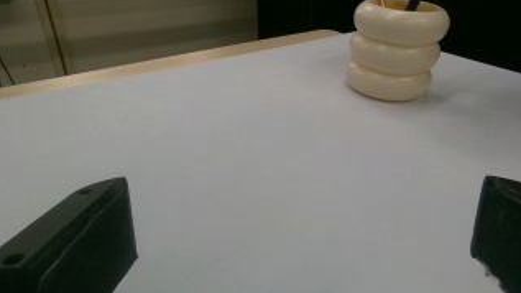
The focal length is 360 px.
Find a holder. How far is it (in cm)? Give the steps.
Position in the image: (398, 50)
Edges: (355, 32), (438, 58)
Apparent size = sqrt((438 - 355)^2 + (58 - 32)^2) = 87 px
True size: about 9.6 cm
Distance = focal length * true size / apparent size = 360 * 9.6 / 87 = 39.7 cm
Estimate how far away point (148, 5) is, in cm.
148.1
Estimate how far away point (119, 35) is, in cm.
145.6
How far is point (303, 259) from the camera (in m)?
0.216
